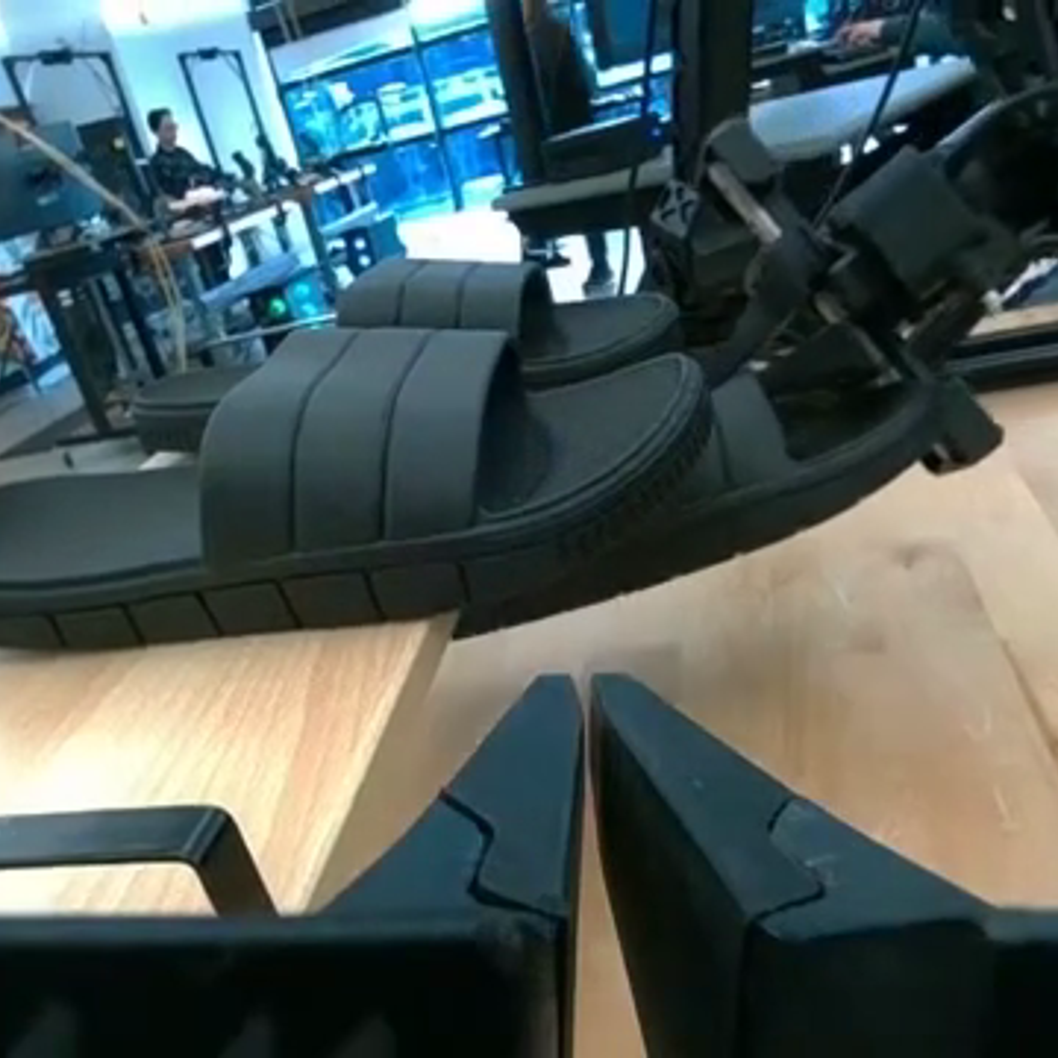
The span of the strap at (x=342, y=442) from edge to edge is eight centimetres.
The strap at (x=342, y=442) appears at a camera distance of twenty-six centimetres.
